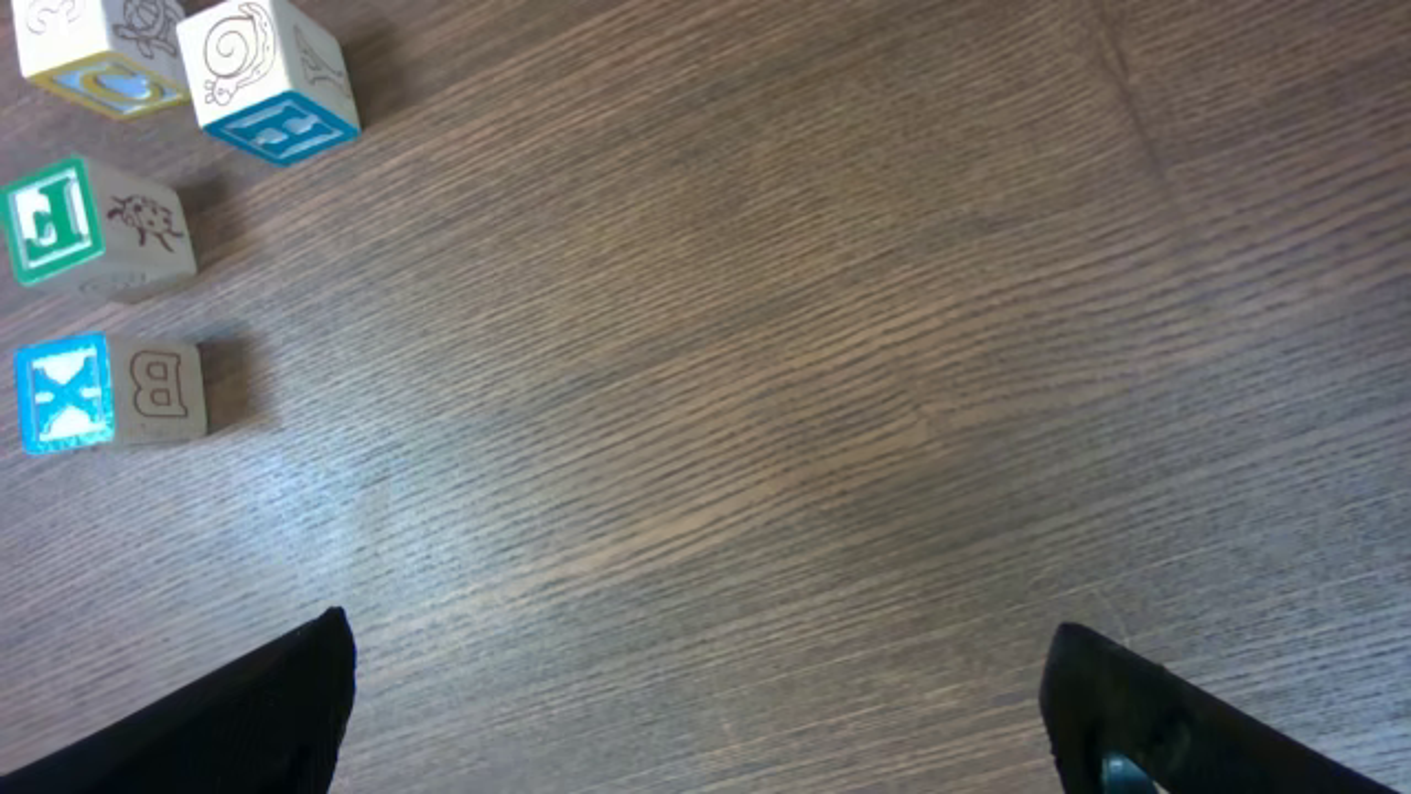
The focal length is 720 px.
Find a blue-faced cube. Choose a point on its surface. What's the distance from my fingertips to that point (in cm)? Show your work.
Where the fingertips would meet: at (697, 657), depth ≈ 9.5 cm
Blue-faced cube: at (267, 69), depth ≈ 18.8 cm
Ahead = object depth - fingertip depth = 18.8 - 9.5 = 9.3 cm
Right of the fingertips ≈ -11.4 cm
Down from the fingertips ≈ -12.1 cm
Distance = √(ahead² + right² + down²) = √(9.3² + (-11.4)² + (-12.1)²) = 19.0 cm
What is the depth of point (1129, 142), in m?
0.182
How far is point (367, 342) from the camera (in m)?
0.212
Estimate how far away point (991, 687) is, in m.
0.180
